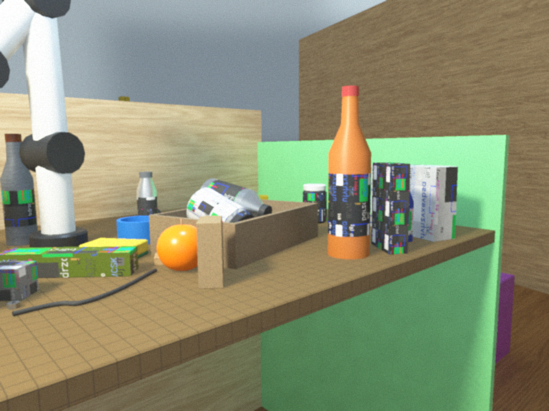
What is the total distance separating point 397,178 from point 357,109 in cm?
14.3

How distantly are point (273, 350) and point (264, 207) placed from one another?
101.9 cm

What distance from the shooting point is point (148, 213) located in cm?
99.4

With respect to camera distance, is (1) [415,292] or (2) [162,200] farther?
(2) [162,200]

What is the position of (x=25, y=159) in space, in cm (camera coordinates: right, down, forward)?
(-47.5, -8.9, 81.2)

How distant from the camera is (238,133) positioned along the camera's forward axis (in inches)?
60.41

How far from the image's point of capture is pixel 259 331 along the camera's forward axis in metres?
0.517

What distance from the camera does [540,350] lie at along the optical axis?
7.180 ft

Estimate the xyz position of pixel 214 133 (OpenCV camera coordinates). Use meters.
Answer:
(-0.207, -0.247, 1.466)

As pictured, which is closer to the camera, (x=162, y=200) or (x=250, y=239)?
(x=250, y=239)

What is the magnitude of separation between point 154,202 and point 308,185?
38.3 cm

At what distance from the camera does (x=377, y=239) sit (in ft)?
2.717

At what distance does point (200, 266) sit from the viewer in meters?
0.592

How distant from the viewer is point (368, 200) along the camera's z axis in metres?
0.750

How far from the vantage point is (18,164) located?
87.6 cm

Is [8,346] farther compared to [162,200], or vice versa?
[162,200]

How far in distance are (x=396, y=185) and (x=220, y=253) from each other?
354 millimetres
